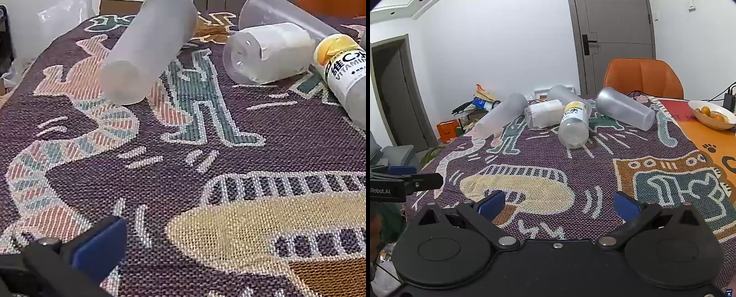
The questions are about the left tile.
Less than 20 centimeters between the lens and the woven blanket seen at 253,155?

No

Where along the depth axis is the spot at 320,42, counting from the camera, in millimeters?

About 444 millimeters

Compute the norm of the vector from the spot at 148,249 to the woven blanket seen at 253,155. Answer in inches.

About 5.3 inches

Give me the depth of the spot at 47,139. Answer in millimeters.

About 348 millimeters

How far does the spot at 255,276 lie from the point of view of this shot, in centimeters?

About 22.7 centimeters

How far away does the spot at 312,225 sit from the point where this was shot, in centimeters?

About 26.0 centimeters

